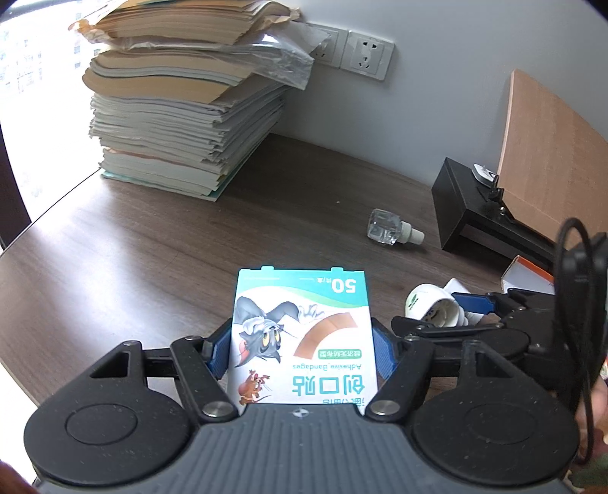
Q: From the camera's point of view, which is nearer: the surface at (401, 59) or the surface at (159, 219)?
A: The surface at (159, 219).
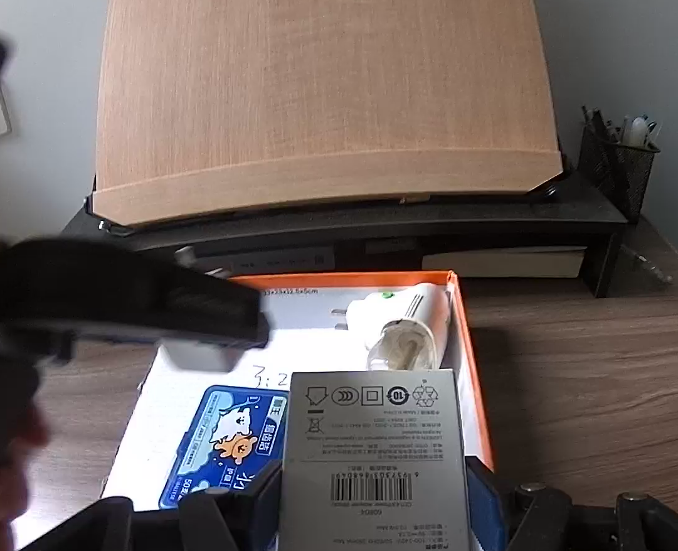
Q: From the camera's point of view, which is nearer: the surface at (113, 385) or the surface at (282, 502)?
A: The surface at (282, 502).
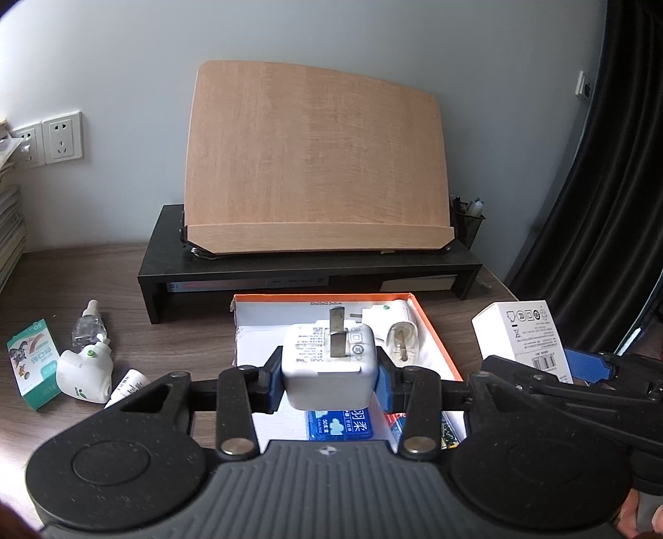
Q: From the camera's point of view, which is nearer: the surface at (423, 465) or the surface at (468, 114)?
A: The surface at (423, 465).
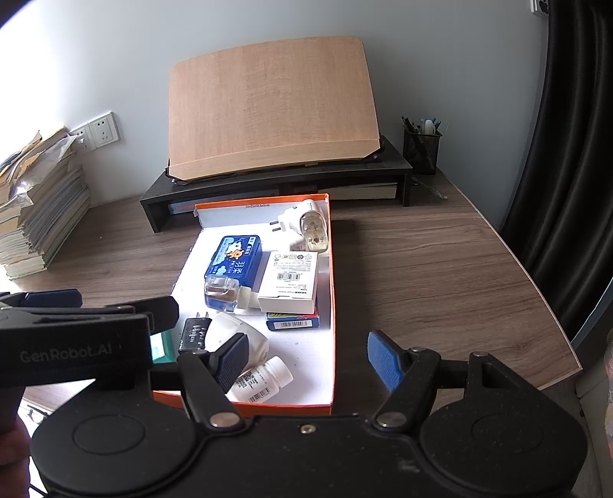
Q: From the camera's point of view, which is nearer: the surface at (232, 356) or the surface at (480, 254)?
A: The surface at (232, 356).
